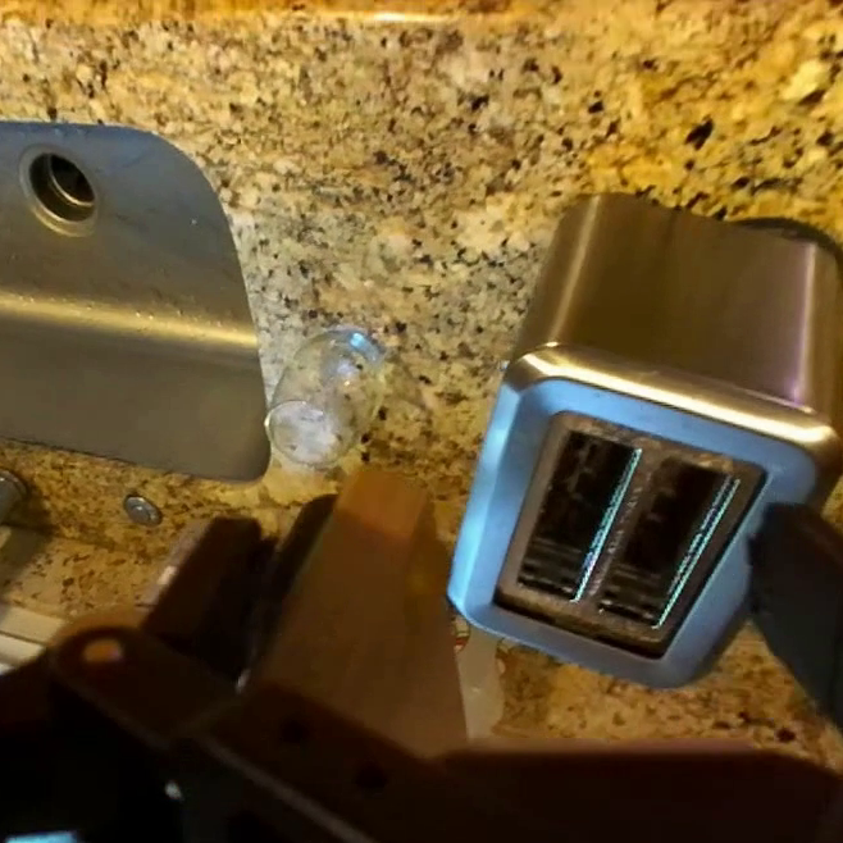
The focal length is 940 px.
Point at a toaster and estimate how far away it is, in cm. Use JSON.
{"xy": [666, 405], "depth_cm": 50.8}
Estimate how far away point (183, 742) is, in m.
0.100
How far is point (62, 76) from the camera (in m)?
0.750
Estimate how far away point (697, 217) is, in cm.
62.3
